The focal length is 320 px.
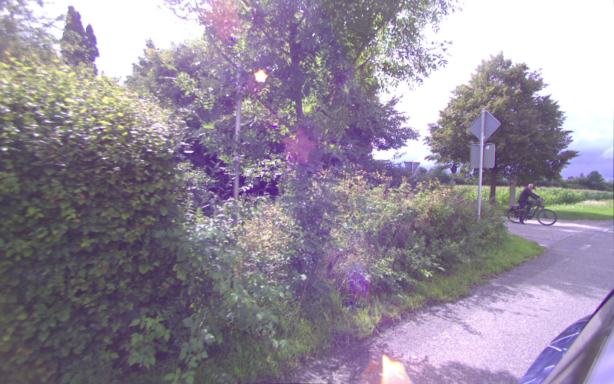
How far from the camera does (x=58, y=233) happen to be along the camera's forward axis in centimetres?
208

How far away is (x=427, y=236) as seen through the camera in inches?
232

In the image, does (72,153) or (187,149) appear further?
(187,149)

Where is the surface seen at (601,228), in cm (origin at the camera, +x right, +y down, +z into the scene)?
(1186, 154, 1261)

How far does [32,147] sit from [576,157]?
2453 cm

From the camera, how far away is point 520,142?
18.8 m

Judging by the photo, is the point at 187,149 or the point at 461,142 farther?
the point at 461,142

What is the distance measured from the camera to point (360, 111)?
148 inches

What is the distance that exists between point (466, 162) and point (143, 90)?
2678 cm

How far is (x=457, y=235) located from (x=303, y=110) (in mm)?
4812

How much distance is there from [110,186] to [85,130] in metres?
0.44

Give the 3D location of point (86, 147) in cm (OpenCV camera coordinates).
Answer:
(-151, -27, 221)

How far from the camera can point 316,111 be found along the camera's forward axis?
3562 millimetres

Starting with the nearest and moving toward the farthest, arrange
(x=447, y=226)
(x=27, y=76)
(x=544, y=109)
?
(x=27, y=76), (x=447, y=226), (x=544, y=109)

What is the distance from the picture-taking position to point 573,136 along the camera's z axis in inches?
709

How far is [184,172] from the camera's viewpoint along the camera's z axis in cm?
257

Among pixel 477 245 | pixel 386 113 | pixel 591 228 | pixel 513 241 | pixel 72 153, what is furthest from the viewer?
pixel 591 228

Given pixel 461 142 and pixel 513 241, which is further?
pixel 461 142

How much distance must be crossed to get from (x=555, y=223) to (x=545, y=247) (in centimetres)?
763

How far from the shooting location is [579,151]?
58.3ft

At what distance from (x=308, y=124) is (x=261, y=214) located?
1.41 m

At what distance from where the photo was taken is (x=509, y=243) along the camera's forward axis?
8043 mm

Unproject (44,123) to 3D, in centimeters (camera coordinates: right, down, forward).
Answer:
(-179, -43, 221)
